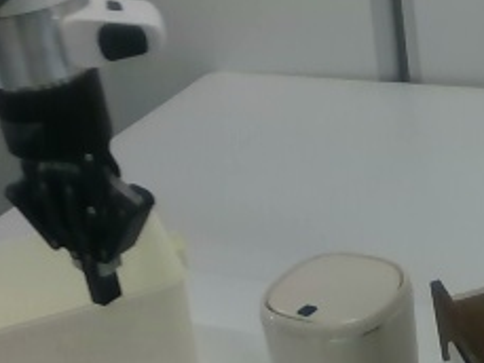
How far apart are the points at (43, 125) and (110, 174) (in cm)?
6.0
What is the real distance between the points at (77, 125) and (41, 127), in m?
0.02
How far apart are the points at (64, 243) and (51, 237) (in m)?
0.01
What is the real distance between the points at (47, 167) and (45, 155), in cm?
4.2
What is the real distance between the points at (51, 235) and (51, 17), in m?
0.18
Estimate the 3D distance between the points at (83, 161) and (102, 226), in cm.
5.9
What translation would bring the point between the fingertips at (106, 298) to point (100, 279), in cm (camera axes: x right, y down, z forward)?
-0.1, -1.3, -2.0
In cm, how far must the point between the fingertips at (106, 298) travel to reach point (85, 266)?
3.4
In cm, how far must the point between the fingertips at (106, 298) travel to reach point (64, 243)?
5.4
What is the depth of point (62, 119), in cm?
86.3
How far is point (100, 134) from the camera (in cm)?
88.6
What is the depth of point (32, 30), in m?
0.82
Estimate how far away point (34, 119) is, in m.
0.86
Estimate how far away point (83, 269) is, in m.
0.95
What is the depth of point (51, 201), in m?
0.92
